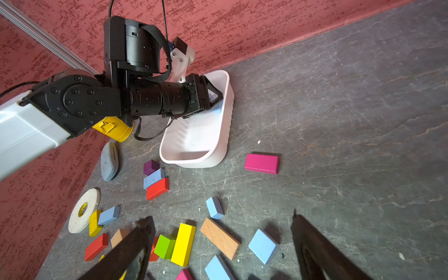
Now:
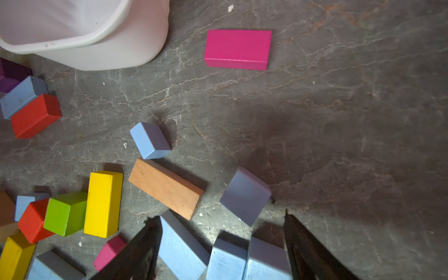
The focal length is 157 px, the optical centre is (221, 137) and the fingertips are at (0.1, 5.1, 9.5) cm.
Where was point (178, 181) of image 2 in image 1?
[227, 234]
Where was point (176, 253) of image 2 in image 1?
out of view
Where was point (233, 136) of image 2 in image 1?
[259, 210]
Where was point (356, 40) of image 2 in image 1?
[325, 162]
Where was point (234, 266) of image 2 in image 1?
out of view
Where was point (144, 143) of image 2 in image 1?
[212, 208]
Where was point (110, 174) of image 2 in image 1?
[190, 225]
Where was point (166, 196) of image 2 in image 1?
[219, 242]
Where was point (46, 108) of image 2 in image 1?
[164, 185]
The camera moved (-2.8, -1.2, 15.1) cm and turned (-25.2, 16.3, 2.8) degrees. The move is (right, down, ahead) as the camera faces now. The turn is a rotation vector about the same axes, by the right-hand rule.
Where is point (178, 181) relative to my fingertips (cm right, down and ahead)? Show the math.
Match in image 1: (227, 234)
Lens distortion: small, but non-square pixels can throw off triangulation
Depth ≈ 15.1 cm
Right of the camera ≈ -4.1 cm
Down from the camera ≈ 4.0 cm
Offset = (right, down, depth) - fingertips = (-4.1, 4.0, 15.1) - (0.1, 5.1, 9.5) = (-4.2, -1.1, 5.6) cm
Would closing now pinch that exact spot? no
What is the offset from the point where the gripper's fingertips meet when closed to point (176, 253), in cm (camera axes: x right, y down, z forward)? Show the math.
Match in image 1: out of view, so can't triangulate
Depth ≈ 14.3 cm
Right of the camera ≈ -4.1 cm
Down from the camera ≈ 9.9 cm
Offset = (right, down, depth) - fingertips = (-4.1, 9.9, 14.3) - (0.1, 5.1, 9.5) = (-4.2, 4.8, 4.8) cm
Would closing now pinch that exact spot? no
